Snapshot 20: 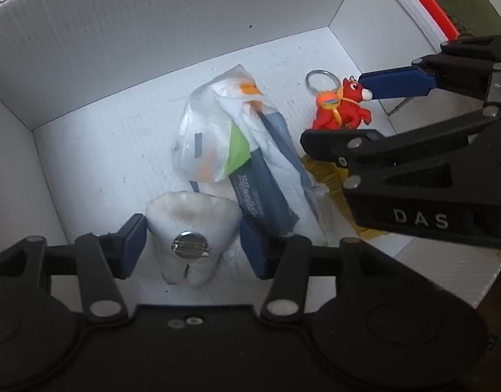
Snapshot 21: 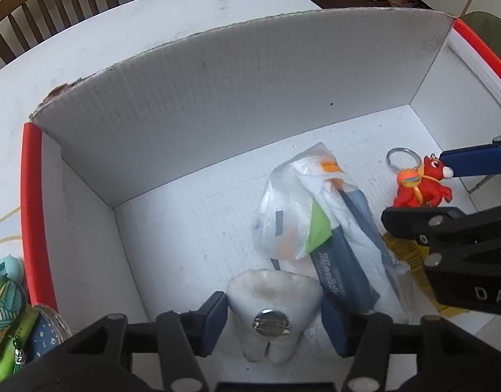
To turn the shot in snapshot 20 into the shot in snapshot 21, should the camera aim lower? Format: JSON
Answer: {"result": "no"}
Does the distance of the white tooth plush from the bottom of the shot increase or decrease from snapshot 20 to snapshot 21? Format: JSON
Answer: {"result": "decrease"}
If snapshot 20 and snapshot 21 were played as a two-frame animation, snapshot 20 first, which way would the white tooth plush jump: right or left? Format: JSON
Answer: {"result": "right"}
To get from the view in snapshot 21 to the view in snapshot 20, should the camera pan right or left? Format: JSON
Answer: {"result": "right"}
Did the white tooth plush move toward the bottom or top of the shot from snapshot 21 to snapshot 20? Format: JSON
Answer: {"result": "top"}
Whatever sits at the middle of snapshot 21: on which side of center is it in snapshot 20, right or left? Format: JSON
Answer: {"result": "left"}
